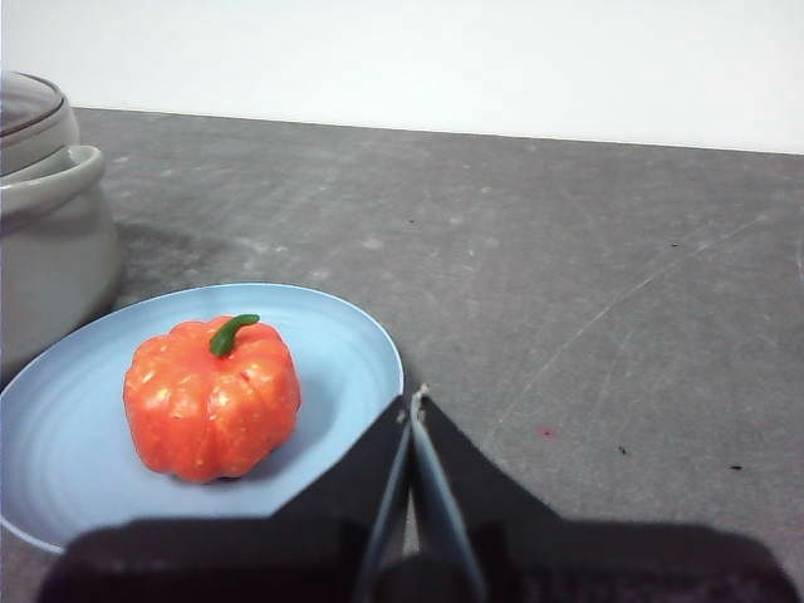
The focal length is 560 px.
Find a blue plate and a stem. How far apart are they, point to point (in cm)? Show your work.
Blue plate: at (77, 478), depth ≈ 26.6 cm
Stem: at (221, 342), depth ≈ 25.5 cm
Difference across the image ≈ 9.6 cm
Depth difference = 26.6 − 25.5 = 1.1 cm
Straight-line distance = √(difference across the image² + depth difference²) = √(9.6² + 1.1²) = 9.7 cm
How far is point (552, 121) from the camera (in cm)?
72.0
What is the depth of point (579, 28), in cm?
65.7
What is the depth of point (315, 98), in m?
0.768
